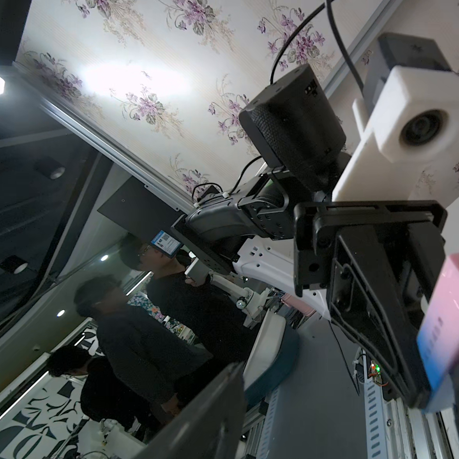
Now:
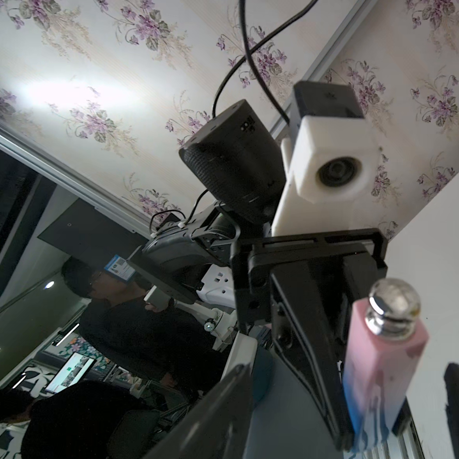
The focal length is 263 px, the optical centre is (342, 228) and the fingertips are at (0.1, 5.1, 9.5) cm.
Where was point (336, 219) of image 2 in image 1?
[400, 187]
